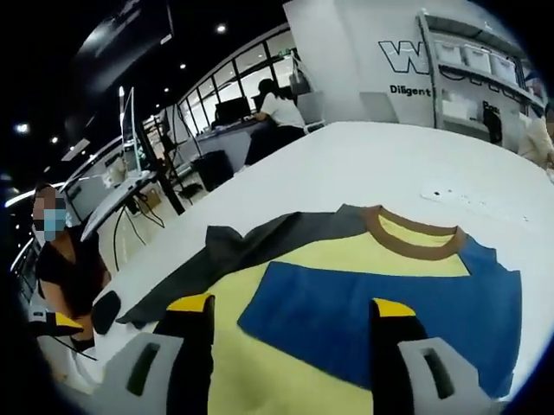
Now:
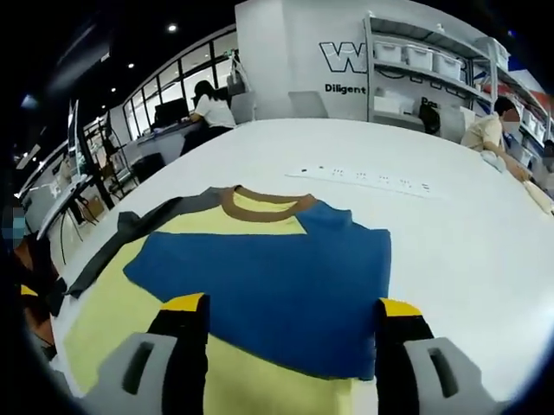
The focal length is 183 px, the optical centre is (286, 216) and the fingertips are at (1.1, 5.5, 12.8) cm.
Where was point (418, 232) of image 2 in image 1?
out of view
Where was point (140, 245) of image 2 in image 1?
[256, 282]
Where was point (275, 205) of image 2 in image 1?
[430, 237]
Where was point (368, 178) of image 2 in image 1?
[489, 208]
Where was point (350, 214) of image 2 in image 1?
[494, 254]
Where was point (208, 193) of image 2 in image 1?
[344, 212]
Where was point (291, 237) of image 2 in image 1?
[457, 280]
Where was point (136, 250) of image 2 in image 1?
[250, 289]
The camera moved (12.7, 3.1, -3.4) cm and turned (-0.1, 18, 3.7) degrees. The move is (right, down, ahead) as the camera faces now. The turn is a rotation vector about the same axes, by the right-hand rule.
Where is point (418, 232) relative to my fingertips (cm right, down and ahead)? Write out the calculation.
In image 1: out of view, so can't triangulate
Estimated depth ≈ 17.9 cm
Right of the camera ≈ 15.9 cm
Down from the camera ≈ 1.9 cm
From the fingertips = (right, down, depth) - fingertips = (15.9, 1.9, 17.9) - (1.1, 5.5, 12.8) = (14.8, -3.6, 5.1) cm
Between the fingers? no
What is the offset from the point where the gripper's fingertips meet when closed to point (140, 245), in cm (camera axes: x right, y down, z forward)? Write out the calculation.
In image 1: (256, 282)
Lens distortion: too large to triangulate
Estimated depth ≈ 20.4 cm
Right of the camera ≈ -21.7 cm
Down from the camera ≈ 4.3 cm
From the fingertips = (right, down, depth) - fingertips = (-21.7, 4.3, 20.4) - (1.1, 5.5, 12.8) = (-22.8, -1.2, 7.6) cm
Between the fingers? no
